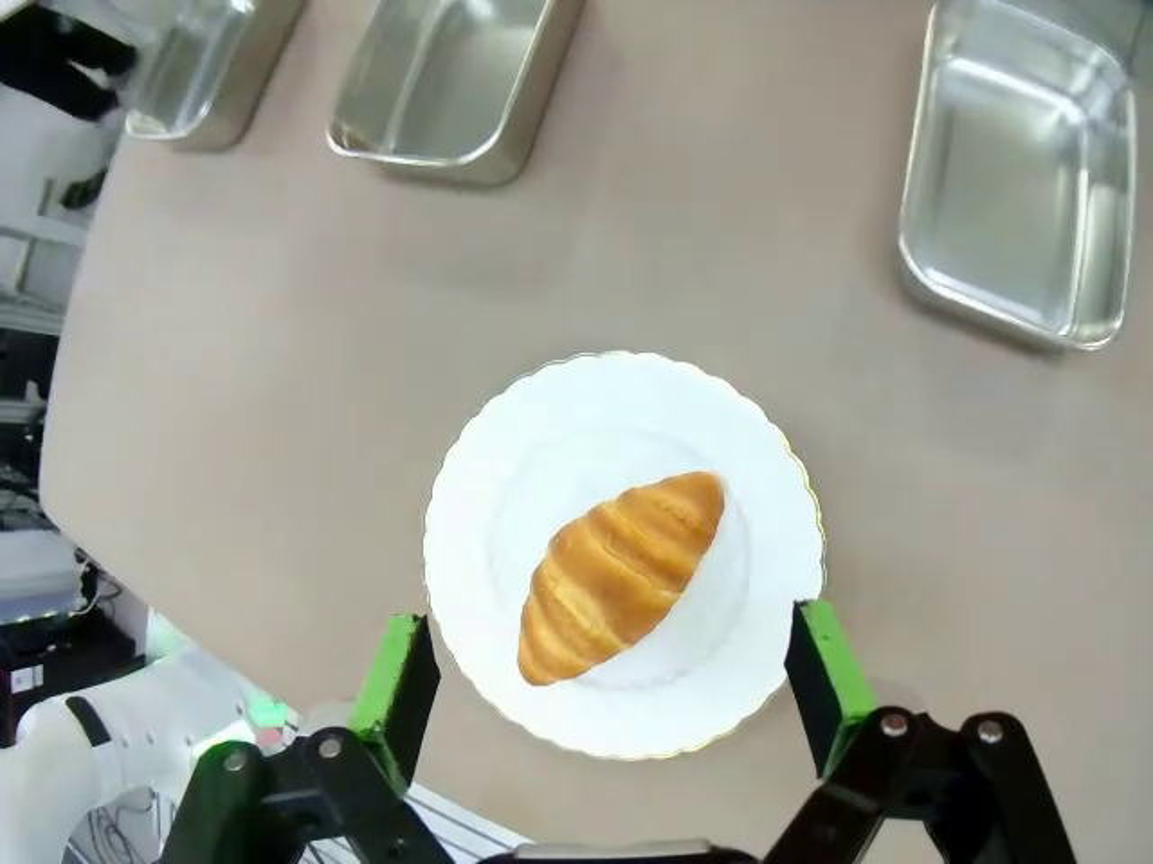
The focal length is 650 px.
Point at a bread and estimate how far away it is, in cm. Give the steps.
Pixel: (618, 566)
Edge pixels: (521, 633), (723, 507)
Size in the image = sqrt((723 - 521)^2 + (633 - 507)^2) = 238 px
Physical size: about 12.3 cm
Distance from the camera = focal length * physical size / size in the image = 650 * 12.3 / 238 = 33.6 cm
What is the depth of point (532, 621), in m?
0.328
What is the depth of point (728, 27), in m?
0.335
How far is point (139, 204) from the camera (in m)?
0.482
